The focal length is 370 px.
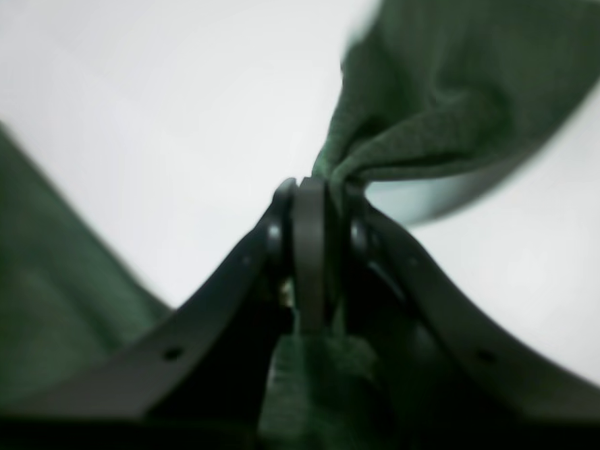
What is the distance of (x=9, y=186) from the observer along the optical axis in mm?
288

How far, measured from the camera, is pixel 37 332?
0.250 metres

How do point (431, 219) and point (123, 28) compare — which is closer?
point (431, 219)

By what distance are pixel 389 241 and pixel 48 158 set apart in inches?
11.07

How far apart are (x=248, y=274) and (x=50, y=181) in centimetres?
25.3

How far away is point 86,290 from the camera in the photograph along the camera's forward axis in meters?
0.236

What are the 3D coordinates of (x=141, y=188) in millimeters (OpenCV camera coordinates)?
(-94, -22, 238)

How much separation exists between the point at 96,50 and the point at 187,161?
0.131 metres

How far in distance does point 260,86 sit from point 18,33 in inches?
10.33

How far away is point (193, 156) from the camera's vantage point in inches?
8.74

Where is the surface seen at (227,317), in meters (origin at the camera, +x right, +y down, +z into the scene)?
(-0.012, 0.016, 0.067)

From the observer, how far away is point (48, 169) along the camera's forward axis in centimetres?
28.0

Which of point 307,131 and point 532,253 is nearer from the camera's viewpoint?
point 532,253

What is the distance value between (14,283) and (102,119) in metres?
0.121

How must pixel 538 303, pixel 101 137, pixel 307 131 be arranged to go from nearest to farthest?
pixel 538 303
pixel 307 131
pixel 101 137

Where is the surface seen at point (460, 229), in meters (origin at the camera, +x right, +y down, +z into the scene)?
(0.064, 0.002, 0.140)

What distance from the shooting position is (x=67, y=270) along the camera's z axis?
246mm

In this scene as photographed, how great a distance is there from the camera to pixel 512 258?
0.131 metres

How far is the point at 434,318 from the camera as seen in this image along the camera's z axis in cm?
6.3

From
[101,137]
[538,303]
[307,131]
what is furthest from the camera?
[101,137]

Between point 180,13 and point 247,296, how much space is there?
9.27 inches

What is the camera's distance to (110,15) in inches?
11.08

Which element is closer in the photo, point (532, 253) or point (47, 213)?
point (532, 253)
